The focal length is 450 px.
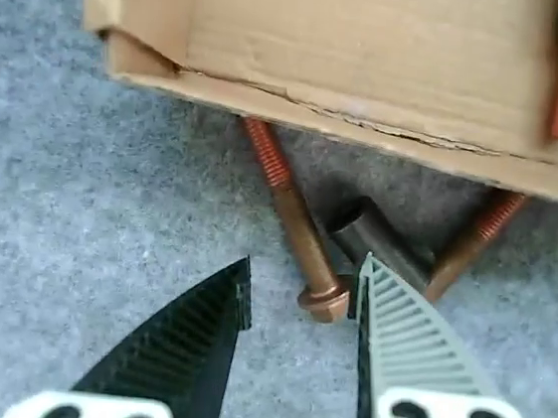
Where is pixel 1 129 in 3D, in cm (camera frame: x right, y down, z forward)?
(-8.1, -2.3, 12.9)

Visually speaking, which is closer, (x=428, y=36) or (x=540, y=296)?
(x=428, y=36)

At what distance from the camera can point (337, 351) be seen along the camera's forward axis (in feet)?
0.527

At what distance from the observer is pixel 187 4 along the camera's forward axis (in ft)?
0.379

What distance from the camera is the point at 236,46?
12.4 cm

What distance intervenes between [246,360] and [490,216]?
94 millimetres

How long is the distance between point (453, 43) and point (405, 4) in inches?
0.70

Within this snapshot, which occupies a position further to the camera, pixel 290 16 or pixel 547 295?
pixel 547 295

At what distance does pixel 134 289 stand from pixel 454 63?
12.0 cm

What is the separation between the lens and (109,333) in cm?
15.0

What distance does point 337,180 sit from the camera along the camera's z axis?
0.142 meters

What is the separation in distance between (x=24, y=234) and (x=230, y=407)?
0.092 metres

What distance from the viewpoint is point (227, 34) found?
0.123 m

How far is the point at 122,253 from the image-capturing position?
5.64 inches

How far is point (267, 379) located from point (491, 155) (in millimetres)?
105

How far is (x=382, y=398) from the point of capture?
7.7cm

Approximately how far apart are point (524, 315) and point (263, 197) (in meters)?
0.103

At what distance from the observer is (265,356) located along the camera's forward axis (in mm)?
159

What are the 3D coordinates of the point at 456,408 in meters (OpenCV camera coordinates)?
(0.029, 0.033, 0.076)

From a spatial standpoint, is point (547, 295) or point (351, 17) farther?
point (547, 295)

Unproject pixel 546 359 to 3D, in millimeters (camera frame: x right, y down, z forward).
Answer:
(99, 56, 171)
